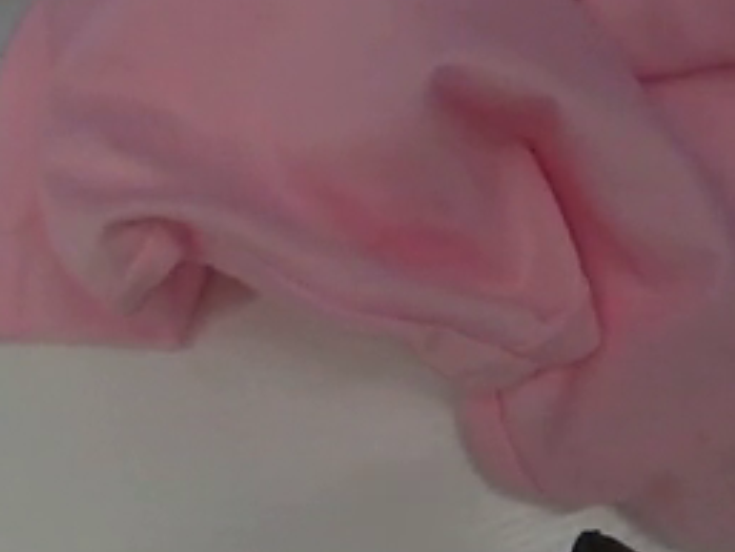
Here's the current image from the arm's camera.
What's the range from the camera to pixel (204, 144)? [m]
0.266 m.

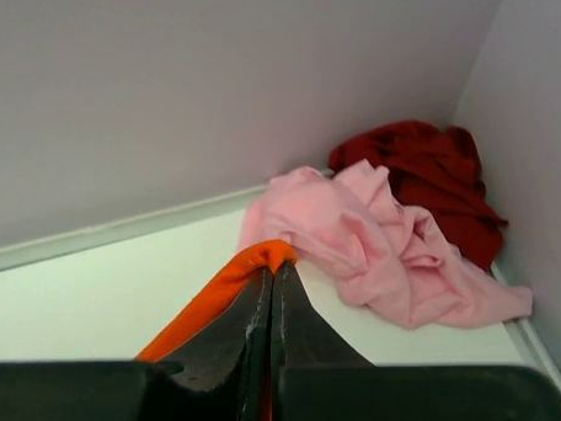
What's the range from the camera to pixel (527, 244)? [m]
0.625 m.

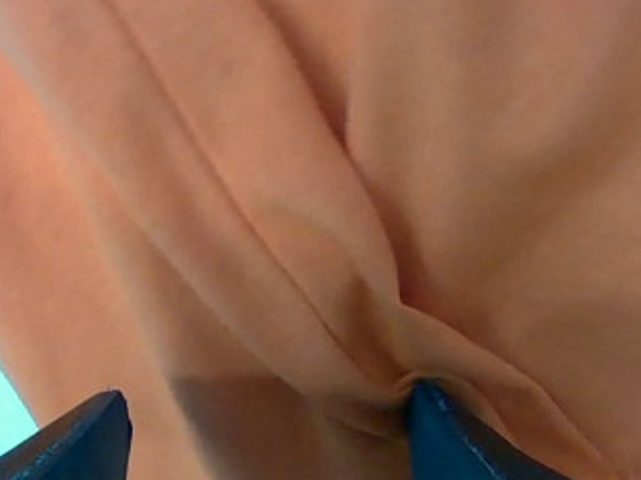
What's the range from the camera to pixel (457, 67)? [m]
0.124 m.

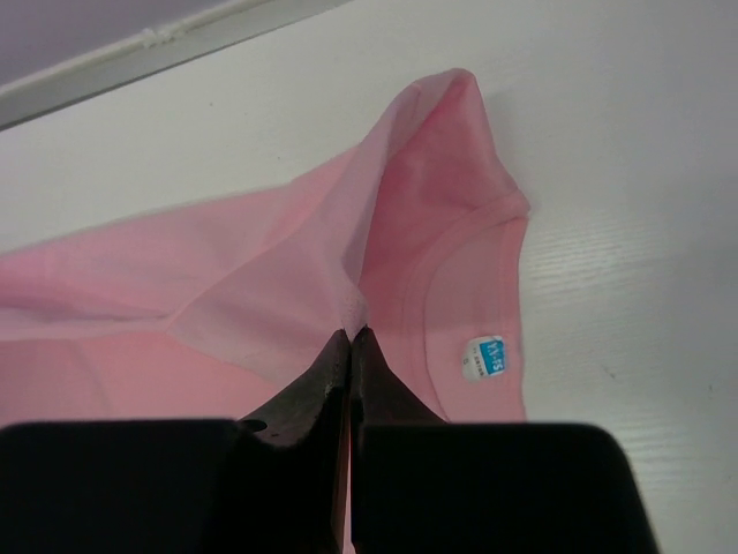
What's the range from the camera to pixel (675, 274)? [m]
0.251 m.

